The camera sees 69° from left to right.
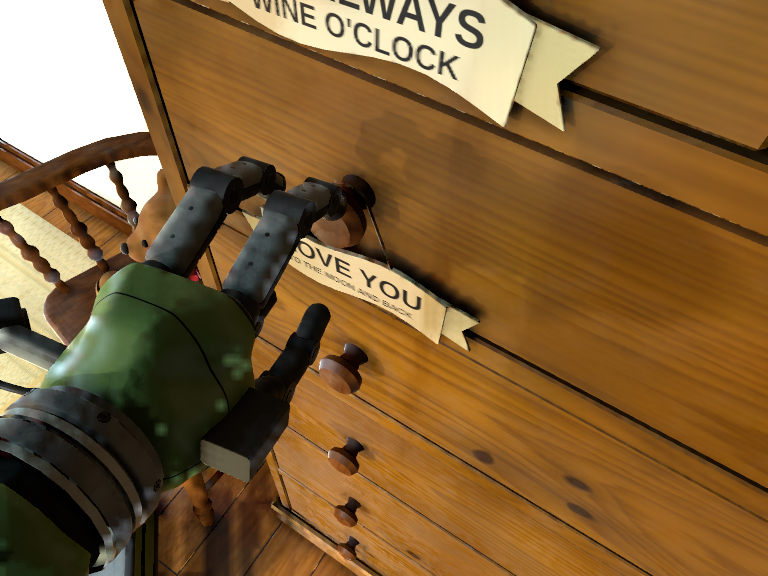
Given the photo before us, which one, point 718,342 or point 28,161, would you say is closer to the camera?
point 718,342

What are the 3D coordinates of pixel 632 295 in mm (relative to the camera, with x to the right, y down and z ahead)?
(135, 4, 305)

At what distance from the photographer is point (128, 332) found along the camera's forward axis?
19.0 cm

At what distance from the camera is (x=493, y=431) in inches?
19.78

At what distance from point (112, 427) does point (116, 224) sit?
193.9 cm

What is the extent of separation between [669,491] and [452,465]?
0.24 m

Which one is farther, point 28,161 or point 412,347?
point 28,161

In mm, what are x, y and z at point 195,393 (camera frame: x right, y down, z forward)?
(-67, 38, 200)

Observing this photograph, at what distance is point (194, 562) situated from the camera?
1.34 m

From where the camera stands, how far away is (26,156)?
77.35 inches

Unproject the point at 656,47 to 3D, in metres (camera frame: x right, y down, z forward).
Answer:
(0.104, -0.092, 0.214)

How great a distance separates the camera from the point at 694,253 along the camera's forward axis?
0.27 meters

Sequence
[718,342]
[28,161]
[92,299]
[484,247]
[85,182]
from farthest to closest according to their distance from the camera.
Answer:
[28,161] > [85,182] > [92,299] > [484,247] > [718,342]

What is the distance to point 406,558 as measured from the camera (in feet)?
3.37

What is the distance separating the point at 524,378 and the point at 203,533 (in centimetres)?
123.5

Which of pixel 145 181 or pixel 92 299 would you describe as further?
pixel 145 181

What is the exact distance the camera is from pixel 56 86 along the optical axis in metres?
1.50

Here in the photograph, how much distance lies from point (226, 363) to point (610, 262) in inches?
8.03

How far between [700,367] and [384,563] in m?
1.03

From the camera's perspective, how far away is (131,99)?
4.384 ft

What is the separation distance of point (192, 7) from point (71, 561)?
0.31m

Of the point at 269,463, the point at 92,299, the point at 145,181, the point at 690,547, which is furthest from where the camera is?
the point at 145,181

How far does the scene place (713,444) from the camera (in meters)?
0.35
